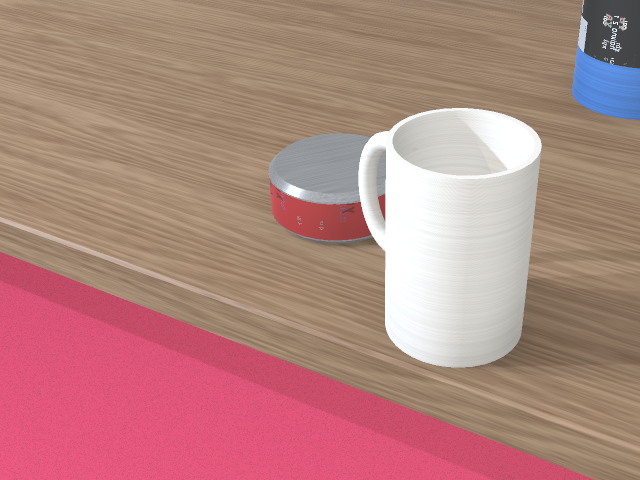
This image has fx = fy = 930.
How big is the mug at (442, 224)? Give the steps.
Actual size ≈ 12.7 cm
Endpoints: (428, 362), (455, 108)
Size in the image = √((455 − 428)² + (362 − 108)²) = 255 px
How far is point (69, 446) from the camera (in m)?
1.59
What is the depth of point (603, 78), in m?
0.68
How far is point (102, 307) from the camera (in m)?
1.92
